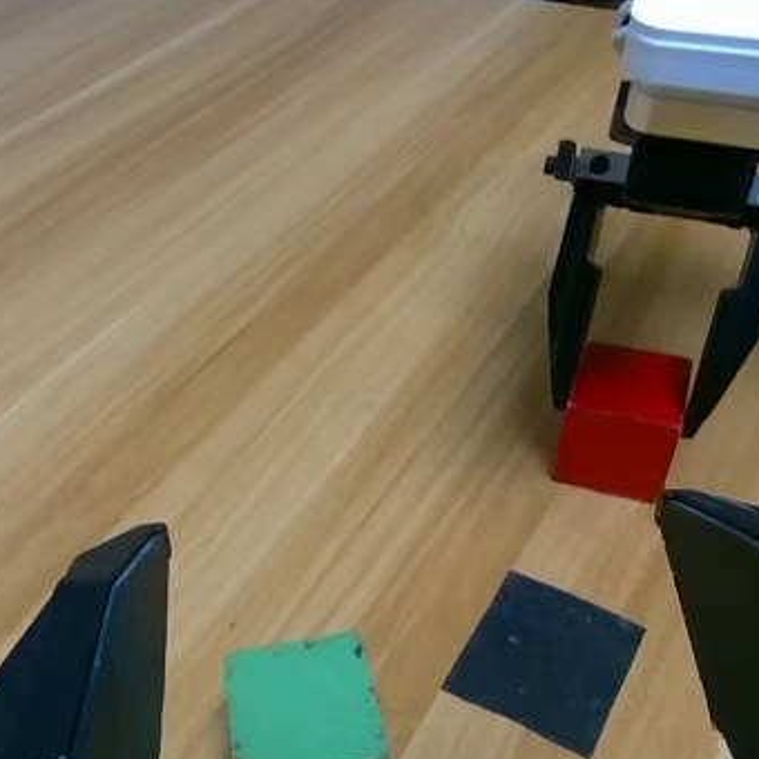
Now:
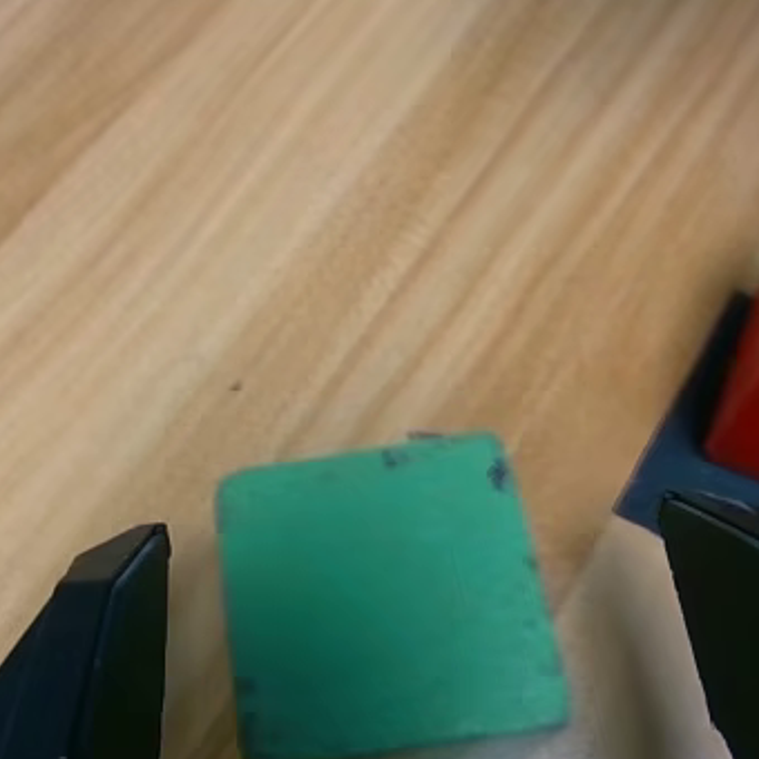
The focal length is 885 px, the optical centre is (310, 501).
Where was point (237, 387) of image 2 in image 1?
[234, 624]
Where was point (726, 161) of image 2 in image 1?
[507, 501]
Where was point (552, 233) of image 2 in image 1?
[410, 540]
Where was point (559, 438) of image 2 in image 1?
[412, 650]
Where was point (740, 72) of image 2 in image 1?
[514, 453]
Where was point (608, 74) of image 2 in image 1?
[442, 454]
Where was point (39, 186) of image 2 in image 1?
[118, 514]
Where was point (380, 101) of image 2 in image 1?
[314, 468]
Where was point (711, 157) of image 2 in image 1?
[498, 498]
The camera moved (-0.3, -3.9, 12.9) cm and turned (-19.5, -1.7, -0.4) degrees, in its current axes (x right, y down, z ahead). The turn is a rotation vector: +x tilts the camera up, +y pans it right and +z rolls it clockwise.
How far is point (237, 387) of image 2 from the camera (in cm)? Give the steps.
Match in image 1: (234, 624)
Lens distortion: small
Corrected for the turn = (234, 624) rotated by (19.5, 1.7, 0.4) degrees = (260, 319)
Parallax in y = 319 − 387 = -68 px
Pixels from centre = 319 − 501 = -182 px
Depth = (focal length × move down − pixels from centre × move ahead) / parallax = (885 × (-3.9) − (-182) × 12.9) / (-68) = (-3451.5 − (-2347.8)) / (-68) = -1103.7 / (-68) = 16.2 cm
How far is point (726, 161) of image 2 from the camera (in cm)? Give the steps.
Match in image 1: (507, 501)
Lens distortion: small
Corrected for the turn = (507, 501) rotated by (19.5, 1.7, 0.4) degrees = (549, 188)
Parallax in x = 549 − 726 = -177 px
Pixels from centre = 549 − 310 = 239 px
Depth = (focal length × move right − pixels from centre × move ahead) / parallax = (885 × (-0.3) − 239 × 12.9) / (-177) = (-265.5 − 3083.1) / (-177) = -3348.6 / (-177) = 18.9 cm
